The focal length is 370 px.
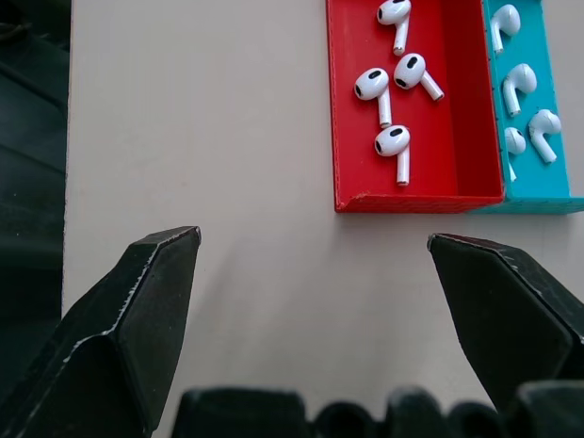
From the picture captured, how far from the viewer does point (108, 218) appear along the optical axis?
0.162m

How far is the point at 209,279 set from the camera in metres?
0.164

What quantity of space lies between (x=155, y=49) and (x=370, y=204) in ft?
0.417

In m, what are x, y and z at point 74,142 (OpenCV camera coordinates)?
(-0.097, -0.034, 0.165)

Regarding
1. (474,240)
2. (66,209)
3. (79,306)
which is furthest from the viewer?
(66,209)

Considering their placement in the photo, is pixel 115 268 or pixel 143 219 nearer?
pixel 115 268

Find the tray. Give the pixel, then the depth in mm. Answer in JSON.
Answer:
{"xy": [409, 197], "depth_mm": 158}

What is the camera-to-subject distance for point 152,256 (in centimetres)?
7.1

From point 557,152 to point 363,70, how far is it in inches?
4.86

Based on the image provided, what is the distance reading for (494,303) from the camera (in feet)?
0.242

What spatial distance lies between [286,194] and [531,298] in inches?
4.89

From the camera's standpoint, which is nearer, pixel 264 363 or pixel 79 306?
pixel 79 306

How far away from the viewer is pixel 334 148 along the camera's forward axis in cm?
18.5

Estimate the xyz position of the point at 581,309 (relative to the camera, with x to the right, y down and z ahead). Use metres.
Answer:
(0.048, 0.015, 0.061)

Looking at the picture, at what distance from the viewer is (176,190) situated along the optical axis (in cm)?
16.8

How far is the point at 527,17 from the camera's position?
0.736 ft

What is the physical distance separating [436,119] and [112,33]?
0.169m

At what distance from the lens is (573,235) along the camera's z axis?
0.207 meters
